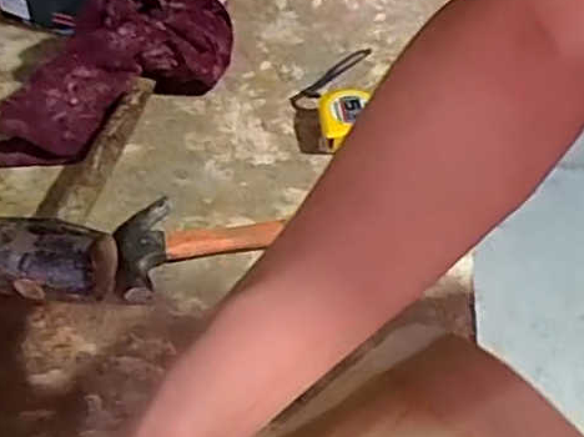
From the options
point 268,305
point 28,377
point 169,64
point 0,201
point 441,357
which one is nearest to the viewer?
point 268,305

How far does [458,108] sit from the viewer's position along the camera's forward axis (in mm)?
319

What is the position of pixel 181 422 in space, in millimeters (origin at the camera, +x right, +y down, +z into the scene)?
(-47, 87, 311)

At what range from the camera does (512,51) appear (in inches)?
12.34

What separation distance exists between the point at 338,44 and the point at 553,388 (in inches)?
35.74

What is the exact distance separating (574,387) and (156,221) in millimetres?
1084

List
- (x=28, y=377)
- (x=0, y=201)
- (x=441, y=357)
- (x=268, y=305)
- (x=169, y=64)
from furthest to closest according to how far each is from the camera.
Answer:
(x=169, y=64), (x=0, y=201), (x=28, y=377), (x=441, y=357), (x=268, y=305)

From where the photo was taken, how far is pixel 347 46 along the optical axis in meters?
0.888

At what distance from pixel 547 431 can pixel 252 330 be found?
0.574 feet

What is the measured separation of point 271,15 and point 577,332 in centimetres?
101.0

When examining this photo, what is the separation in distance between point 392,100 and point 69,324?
0.394m

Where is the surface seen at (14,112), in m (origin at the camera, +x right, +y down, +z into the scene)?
(-0.270, -0.103, 0.700)

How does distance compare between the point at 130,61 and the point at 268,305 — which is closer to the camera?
the point at 268,305

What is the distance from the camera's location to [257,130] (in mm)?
777

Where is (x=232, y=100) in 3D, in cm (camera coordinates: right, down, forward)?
(-6.7, -13.2, 80.8)

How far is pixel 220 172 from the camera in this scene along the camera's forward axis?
0.738 metres

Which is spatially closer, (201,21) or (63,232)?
(63,232)

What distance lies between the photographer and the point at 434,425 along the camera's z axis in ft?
1.245

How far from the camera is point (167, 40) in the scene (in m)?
0.751

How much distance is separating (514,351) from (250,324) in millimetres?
1299

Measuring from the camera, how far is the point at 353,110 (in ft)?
2.473

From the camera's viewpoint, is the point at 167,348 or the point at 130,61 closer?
the point at 167,348

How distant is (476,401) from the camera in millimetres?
388
